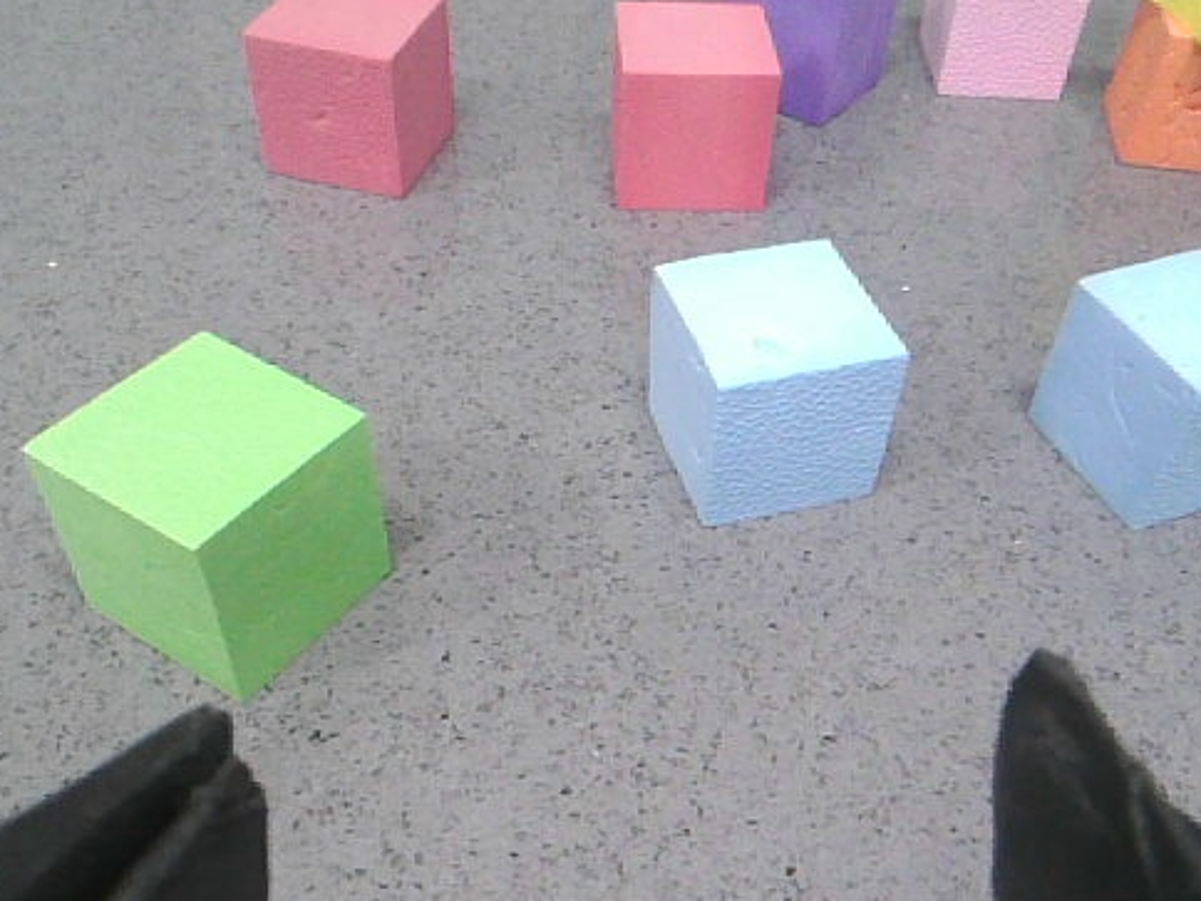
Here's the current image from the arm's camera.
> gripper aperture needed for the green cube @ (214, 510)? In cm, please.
My estimate is 9.1 centimetres.
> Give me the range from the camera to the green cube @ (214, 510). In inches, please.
It's 11.6 inches away.
